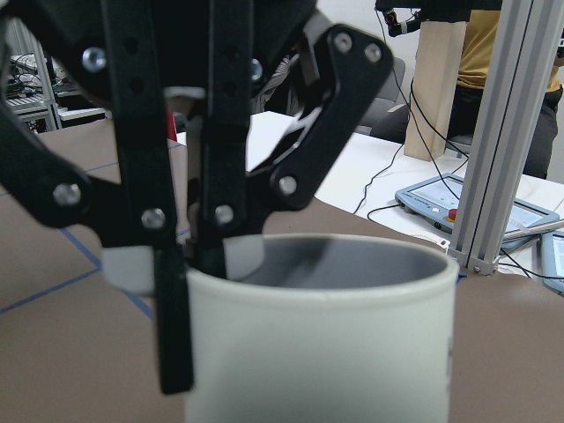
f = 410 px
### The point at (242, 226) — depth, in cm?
11.9 cm

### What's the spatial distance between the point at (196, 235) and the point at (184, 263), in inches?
0.4 in

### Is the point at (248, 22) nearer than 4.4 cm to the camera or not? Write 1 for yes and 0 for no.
0

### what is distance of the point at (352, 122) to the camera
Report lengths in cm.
12.5 cm

